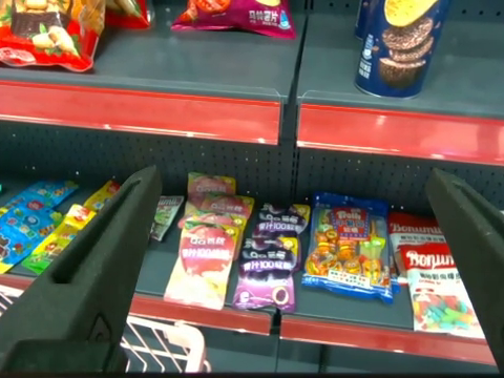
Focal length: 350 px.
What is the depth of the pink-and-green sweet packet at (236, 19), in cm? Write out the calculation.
Real size ≈ 15.5 cm
Edges: (176, 19), (291, 19)
Size in pixels = 291 - 176 = 115 px
Distance from the camera = focal length · real size / size in pixels = 350 · 15.5 / 115 = 47.2 cm
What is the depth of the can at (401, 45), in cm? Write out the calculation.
Real size ≈ 5.9 cm
Edges: (365, 38), (432, 51)
Size in pixels = √((432 - 365)² + (51 - 38)²) = 68 px
Distance from the camera = focal length · real size / size in pixels = 350 · 5.9 / 68 = 30.4 cm
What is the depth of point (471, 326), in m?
0.579
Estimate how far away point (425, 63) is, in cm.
31.1
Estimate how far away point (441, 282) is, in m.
0.613
